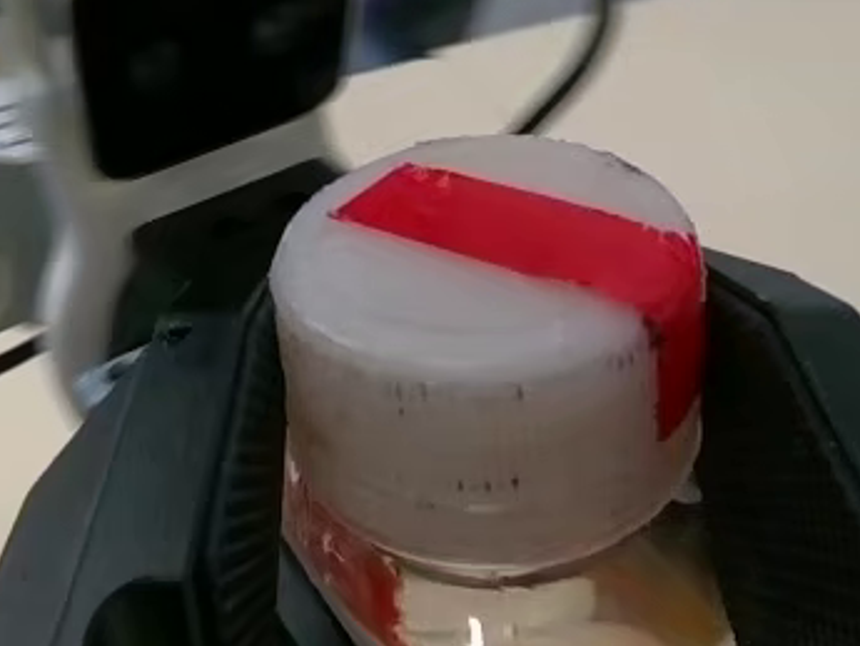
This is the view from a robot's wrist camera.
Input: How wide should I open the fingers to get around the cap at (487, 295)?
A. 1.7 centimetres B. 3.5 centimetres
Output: B
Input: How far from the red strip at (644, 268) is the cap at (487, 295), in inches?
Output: 0.5 inches
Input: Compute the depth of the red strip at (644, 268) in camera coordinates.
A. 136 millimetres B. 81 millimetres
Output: B
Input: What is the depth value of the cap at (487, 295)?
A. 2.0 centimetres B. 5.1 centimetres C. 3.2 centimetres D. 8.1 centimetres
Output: D
